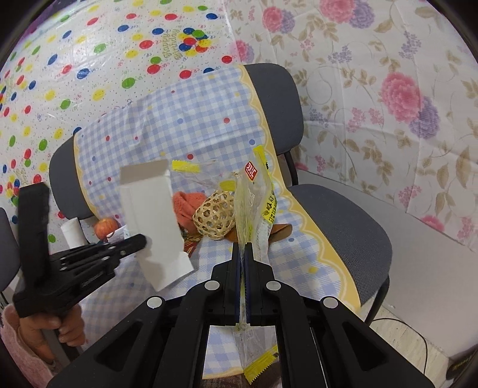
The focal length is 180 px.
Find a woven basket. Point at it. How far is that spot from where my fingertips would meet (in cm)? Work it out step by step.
Where the fingertips would meet: pixel (242, 254), depth ~ 12.9 cm
Woven basket: pixel (213, 218), depth ~ 29.4 cm
Ahead = object depth - fingertip depth = 29.4 - 12.9 = 16.5 cm
Right of the fingertips ~ -4.6 cm
Down from the fingertips ~ -1.2 cm
Distance = sqrt(ahead**2 + right**2 + down**2) = sqrt(16.5**2 + (-4.6)**2 + (-1.2)**2) = 17.2 cm
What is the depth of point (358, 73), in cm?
28.5
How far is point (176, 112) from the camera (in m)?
0.407
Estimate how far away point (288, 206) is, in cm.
38.4
